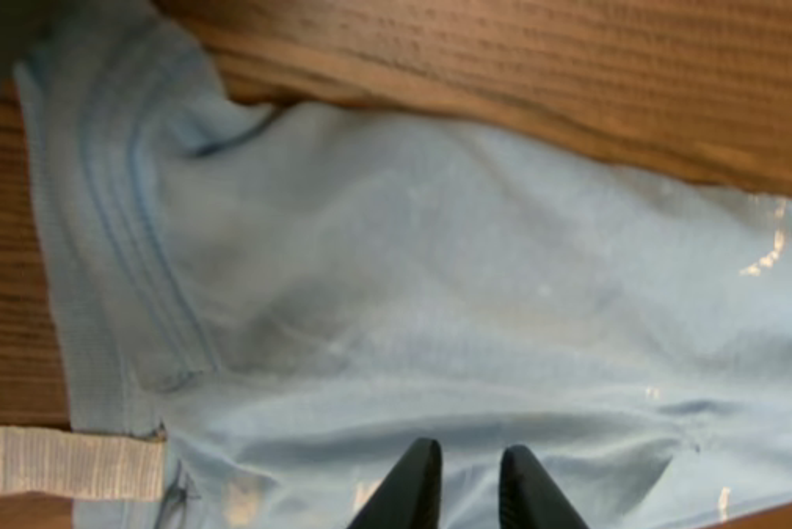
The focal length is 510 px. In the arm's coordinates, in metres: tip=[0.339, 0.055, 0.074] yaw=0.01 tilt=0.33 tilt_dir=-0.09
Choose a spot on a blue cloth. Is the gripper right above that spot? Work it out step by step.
Blue cloth: pixel (352, 281)
Going straight down, the gripper lands at: (388, 271)
Gap right in the picture ≈ -0.012 m
Gap up in the picture ≈ -0.001 m
Picture right, in the arm's axes = (cos(yaw), sin(yaw)) = (cos(0.01), sin(0.01)) = (1.000, 0.010)
Picture up, in the arm's axes = (-sin(yaw), cos(yaw)) = (-0.010, 1.000)
Move = gap right × picture right + gap up × picture up = -0.012 × (1.000, 0.010) + (-0.001) × (-0.010, 1.000) = (-0.012, -0.001) m
New position = tip + move = (0.339, 0.055) + (-0.012, -0.001) = (0.327, 0.054) m
Length of the move = √((-0.012)² + (-0.001)²) = 0.012 m
Lined up (within 0.02 m)? 0.012 < 0.02, so yes
